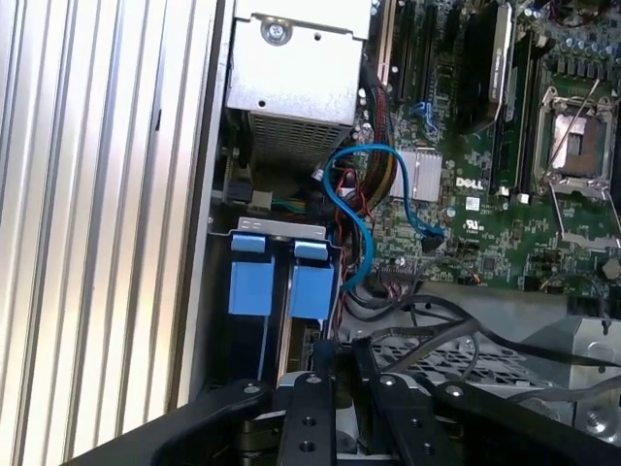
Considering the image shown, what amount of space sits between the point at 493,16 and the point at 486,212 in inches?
6.31

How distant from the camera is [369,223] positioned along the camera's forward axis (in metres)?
0.338

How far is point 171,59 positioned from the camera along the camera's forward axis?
1.093ft

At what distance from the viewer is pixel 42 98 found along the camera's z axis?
0.315 meters

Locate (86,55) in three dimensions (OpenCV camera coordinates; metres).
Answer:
(-0.188, -0.154, 0.320)

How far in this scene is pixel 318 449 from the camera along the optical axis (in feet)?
0.250

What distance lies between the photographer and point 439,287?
0.358m

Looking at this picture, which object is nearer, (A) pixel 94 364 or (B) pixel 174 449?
(B) pixel 174 449

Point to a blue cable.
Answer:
[365,237]

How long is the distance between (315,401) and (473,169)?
311mm

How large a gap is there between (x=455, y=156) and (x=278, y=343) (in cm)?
24.3

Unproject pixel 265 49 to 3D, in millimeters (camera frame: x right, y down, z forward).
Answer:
(-21, -90, 183)

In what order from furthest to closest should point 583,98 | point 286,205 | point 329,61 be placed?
point 583,98 > point 286,205 > point 329,61

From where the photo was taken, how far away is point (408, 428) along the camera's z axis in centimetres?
8.3

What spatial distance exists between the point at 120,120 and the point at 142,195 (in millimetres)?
66

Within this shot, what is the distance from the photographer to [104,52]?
323 mm

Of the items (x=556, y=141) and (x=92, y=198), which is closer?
(x=92, y=198)

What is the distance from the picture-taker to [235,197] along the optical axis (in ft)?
0.676
